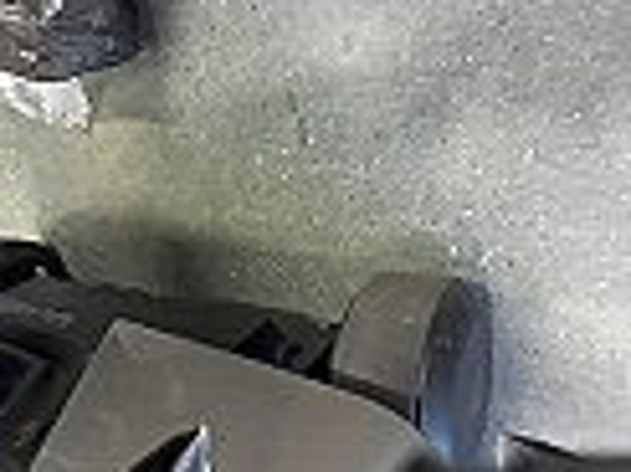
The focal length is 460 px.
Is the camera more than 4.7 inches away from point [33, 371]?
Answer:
Yes.
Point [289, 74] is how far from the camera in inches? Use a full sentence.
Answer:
The depth of point [289, 74] is 14.1 inches.
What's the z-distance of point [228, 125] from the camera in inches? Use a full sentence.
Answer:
The distance from the camera to point [228, 125] is 16.0 inches.
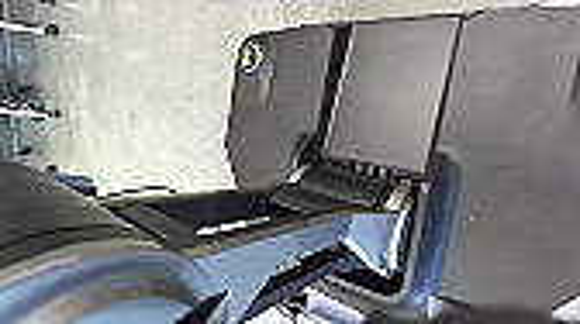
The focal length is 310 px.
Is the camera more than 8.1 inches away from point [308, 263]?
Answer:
Yes.
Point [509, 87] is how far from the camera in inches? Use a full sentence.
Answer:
The depth of point [509, 87] is 14.7 inches.
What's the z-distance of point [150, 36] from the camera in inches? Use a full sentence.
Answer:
The distance from the camera to point [150, 36] is 51.0 inches.
